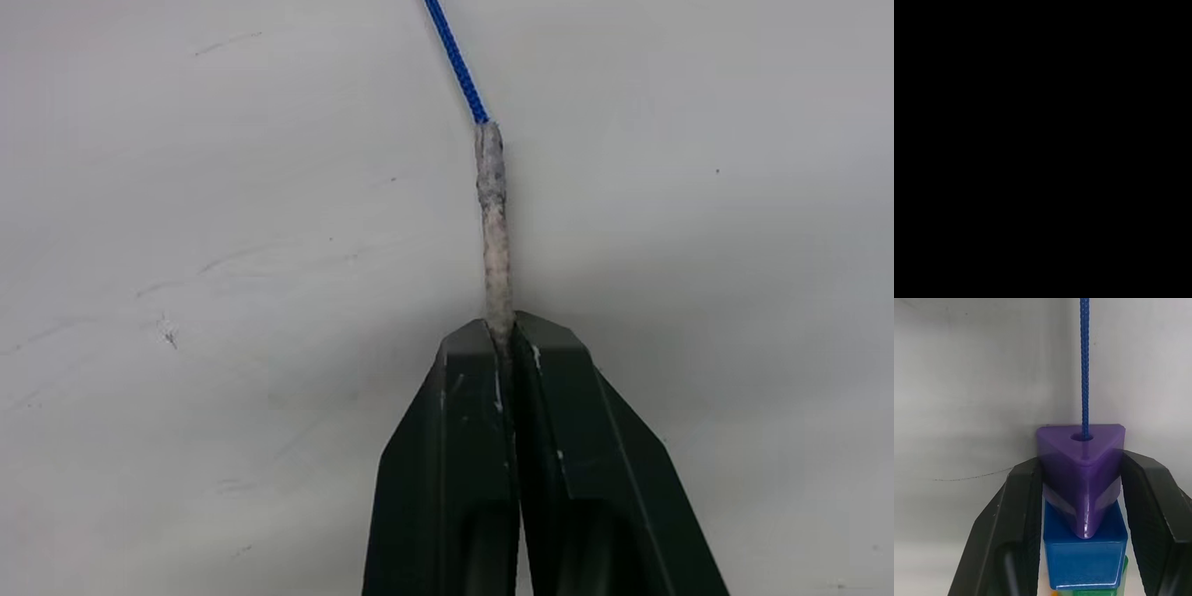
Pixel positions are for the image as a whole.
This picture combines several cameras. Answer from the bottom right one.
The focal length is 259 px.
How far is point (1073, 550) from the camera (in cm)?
9.0
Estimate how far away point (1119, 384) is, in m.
0.09
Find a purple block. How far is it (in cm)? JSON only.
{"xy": [1082, 471], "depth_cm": 7.4}
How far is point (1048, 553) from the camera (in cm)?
9.1
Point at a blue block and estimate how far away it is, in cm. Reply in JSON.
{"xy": [1084, 559], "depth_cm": 9.2}
